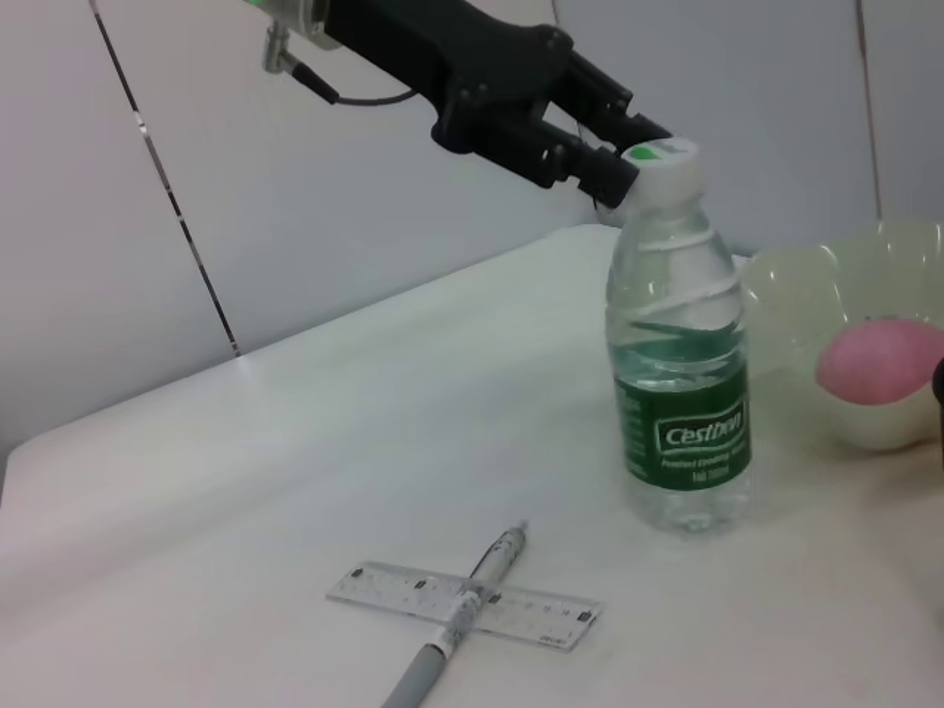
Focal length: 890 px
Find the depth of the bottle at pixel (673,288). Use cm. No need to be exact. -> 37 centimetres
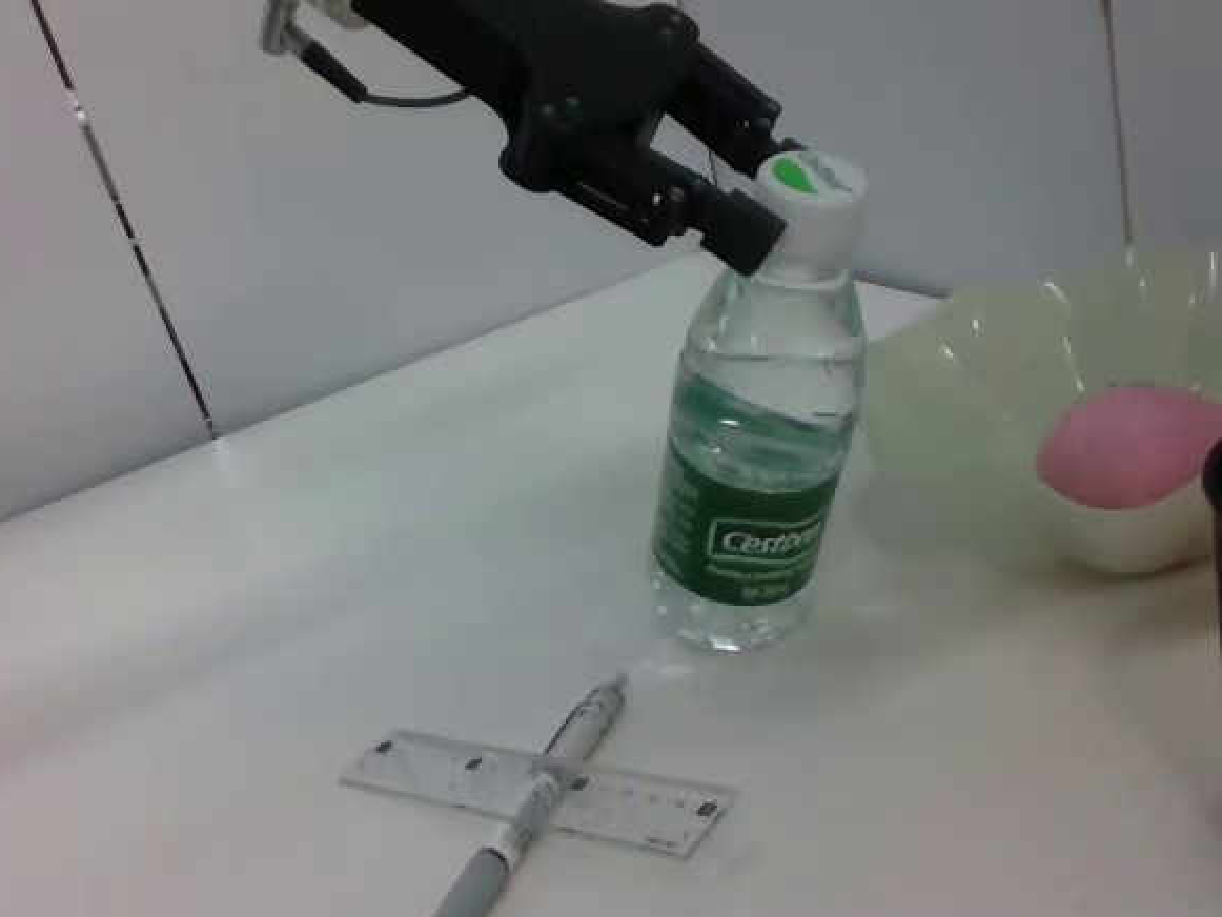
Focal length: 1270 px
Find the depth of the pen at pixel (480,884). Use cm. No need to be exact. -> 37 centimetres
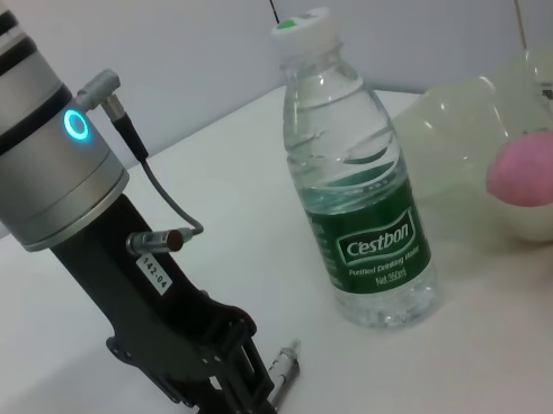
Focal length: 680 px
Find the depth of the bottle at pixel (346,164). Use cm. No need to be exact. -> 34 centimetres
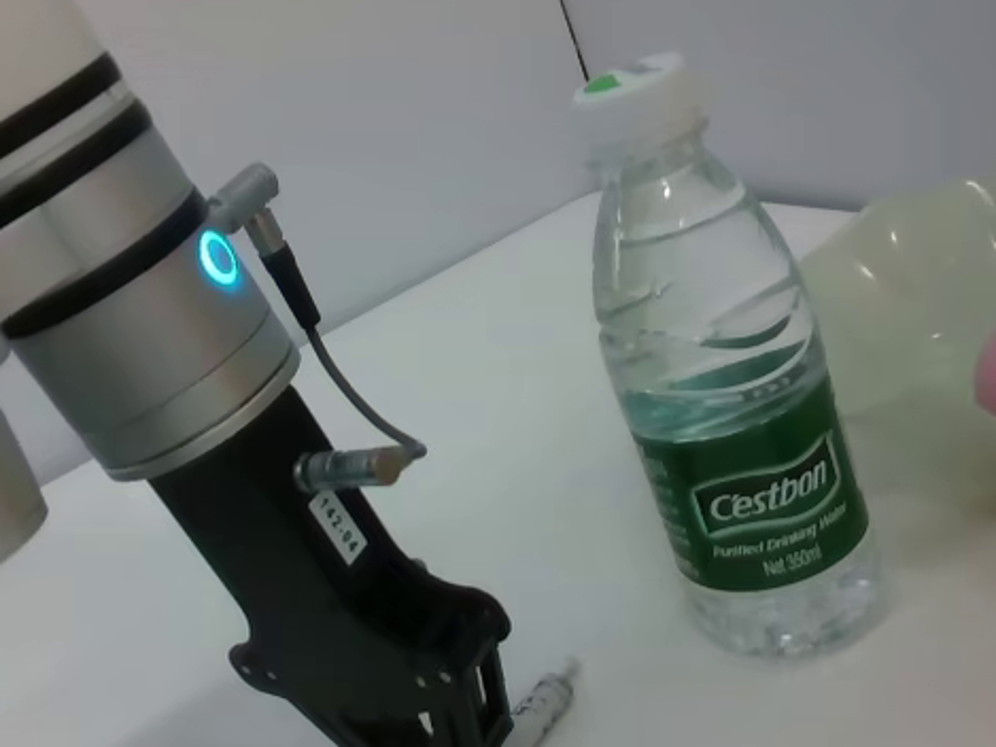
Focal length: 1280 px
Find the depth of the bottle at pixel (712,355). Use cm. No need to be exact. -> 34 centimetres
